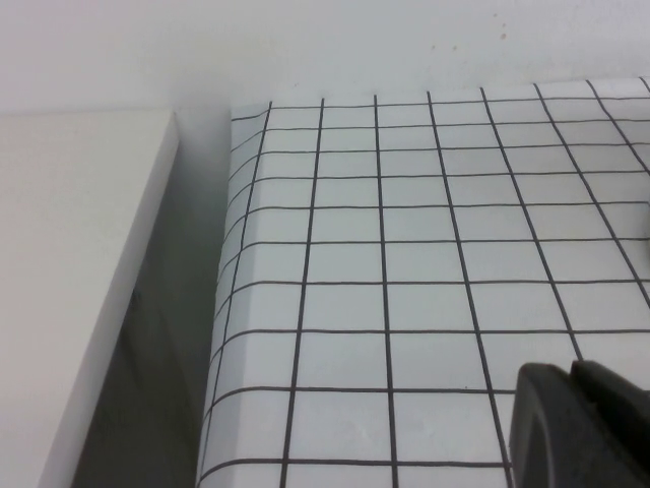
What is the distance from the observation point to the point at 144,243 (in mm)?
435

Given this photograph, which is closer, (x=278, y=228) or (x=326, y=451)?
(x=326, y=451)

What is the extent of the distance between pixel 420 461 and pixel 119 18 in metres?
0.417

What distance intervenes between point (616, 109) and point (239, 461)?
42.5cm

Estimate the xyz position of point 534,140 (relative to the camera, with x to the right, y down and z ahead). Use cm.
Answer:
(16.6, -8.6, 47.8)

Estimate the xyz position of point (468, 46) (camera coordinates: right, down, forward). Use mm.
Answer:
(126, -176, 528)

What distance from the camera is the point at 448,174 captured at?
44.5 cm

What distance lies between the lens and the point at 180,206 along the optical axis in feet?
2.016

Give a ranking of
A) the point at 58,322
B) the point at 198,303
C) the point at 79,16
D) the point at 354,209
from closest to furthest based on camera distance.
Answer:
1. the point at 58,322
2. the point at 354,209
3. the point at 79,16
4. the point at 198,303

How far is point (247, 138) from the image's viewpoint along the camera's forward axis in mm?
506

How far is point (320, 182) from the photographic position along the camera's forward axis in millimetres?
443

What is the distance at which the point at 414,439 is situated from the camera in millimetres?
279

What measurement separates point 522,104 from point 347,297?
28.0cm

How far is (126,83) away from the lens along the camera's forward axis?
53.6cm

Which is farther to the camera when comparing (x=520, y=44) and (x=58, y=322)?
(x=520, y=44)

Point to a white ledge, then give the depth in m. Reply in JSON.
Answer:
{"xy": [71, 276], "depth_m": 0.377}

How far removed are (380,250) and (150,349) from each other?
0.383 meters

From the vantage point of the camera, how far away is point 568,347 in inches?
12.49
